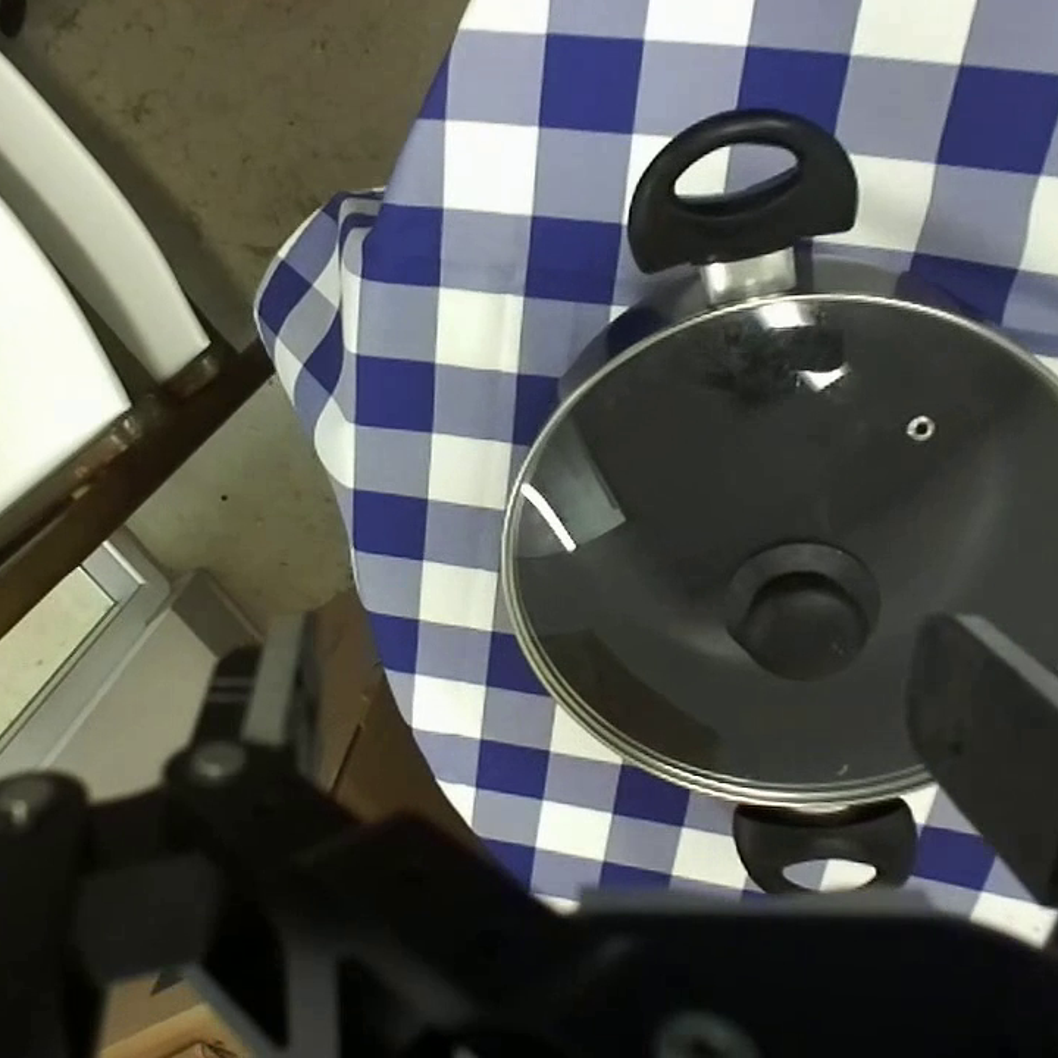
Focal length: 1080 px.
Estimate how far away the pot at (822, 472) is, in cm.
46.6
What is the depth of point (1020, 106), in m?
0.46
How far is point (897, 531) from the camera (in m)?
0.43
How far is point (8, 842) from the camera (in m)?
0.10
